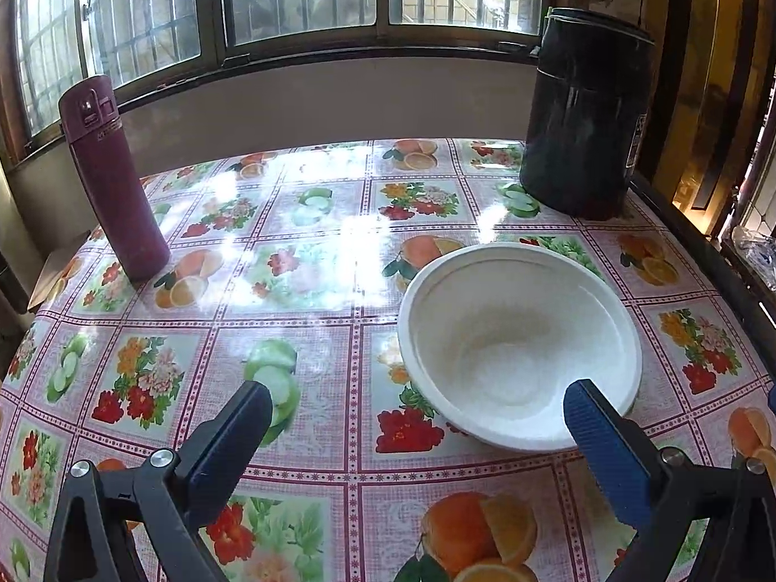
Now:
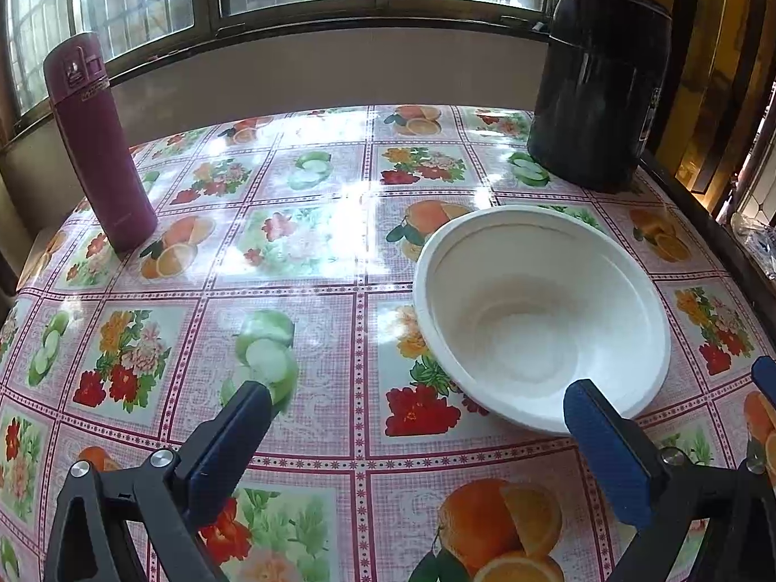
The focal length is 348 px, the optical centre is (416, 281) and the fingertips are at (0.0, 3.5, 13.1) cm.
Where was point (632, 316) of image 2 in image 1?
[608, 342]
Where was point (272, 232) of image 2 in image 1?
[277, 267]
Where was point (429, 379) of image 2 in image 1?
[416, 403]
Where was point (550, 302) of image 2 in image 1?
[530, 331]
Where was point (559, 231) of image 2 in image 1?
[537, 264]
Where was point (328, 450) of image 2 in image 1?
[325, 464]
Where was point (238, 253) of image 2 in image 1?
[246, 286]
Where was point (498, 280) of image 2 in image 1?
[481, 311]
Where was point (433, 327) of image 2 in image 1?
[414, 357]
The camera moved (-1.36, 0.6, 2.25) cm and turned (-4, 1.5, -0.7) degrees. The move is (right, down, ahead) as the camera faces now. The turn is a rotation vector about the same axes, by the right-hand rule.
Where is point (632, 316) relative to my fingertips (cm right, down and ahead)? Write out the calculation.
Match in image 1: (608, 342)
Lens distortion: too large to triangulate
Estimated depth ≈ 18.4 cm
Right of the camera ≈ 13.3 cm
Down from the camera ≈ 2.2 cm
From the fingertips = (right, down, depth) - fingertips = (13.3, 2.2, 18.4) - (0.0, 3.5, 13.1) = (13.3, -1.3, 5.3) cm
Between the fingers? no
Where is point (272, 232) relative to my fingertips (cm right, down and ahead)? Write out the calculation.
Match in image 1: (277, 267)
Lens distortion: small
Without the rotation = (277, 267) rotated by (4, -1.5, 0.7) degrees = (266, 240)
Shift in y = 240 - 232 = 8 px, too small to triangulate
Estimated depth ≈ 28.1 cm
Right of the camera ≈ -12.5 cm
Down from the camera ≈ -4.2 cm
From the fingertips = (right, down, depth) - fingertips = (-12.5, -4.2, 28.1) - (0.0, 3.5, 13.1) = (-12.5, -7.7, 15.0) cm
Between the fingers? no
